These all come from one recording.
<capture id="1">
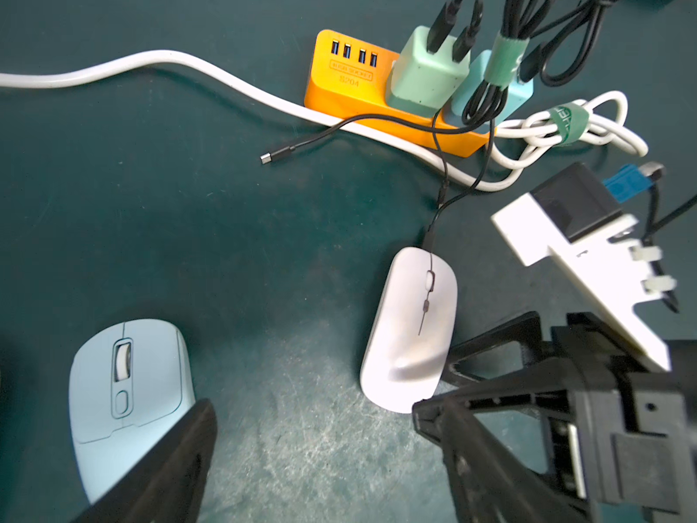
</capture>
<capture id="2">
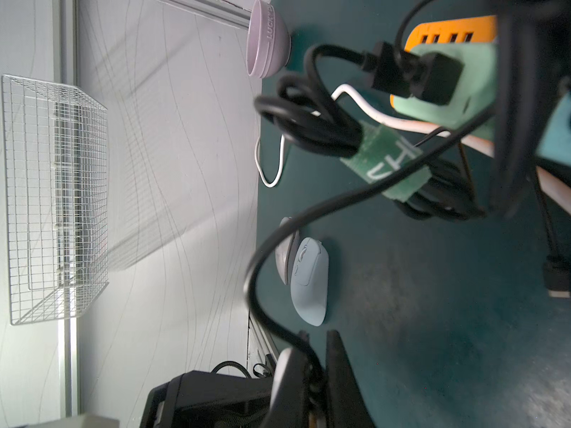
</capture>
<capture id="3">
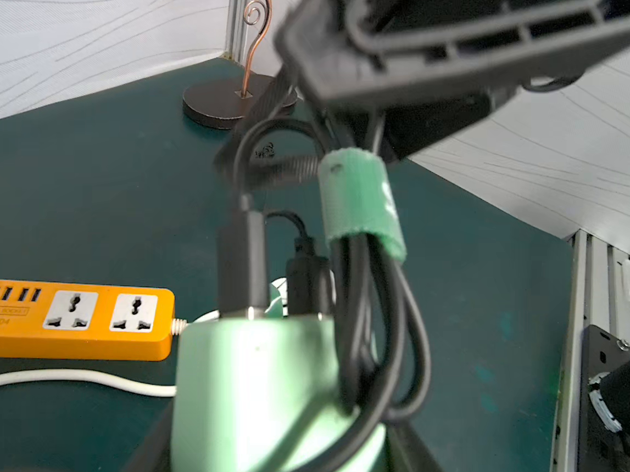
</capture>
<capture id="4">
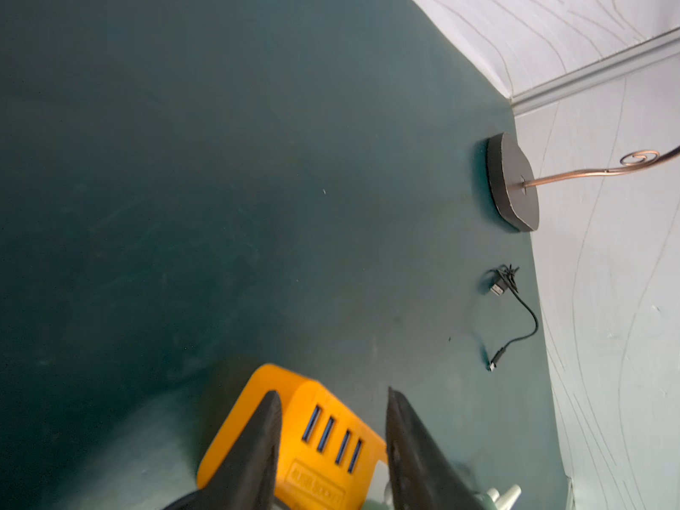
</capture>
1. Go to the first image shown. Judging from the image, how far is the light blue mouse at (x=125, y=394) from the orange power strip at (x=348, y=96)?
approximately 22.4cm
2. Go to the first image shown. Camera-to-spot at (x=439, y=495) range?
approximately 21.8cm
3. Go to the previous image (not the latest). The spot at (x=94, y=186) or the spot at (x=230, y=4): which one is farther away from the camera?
the spot at (x=230, y=4)
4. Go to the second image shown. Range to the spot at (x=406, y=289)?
approximately 18.9cm
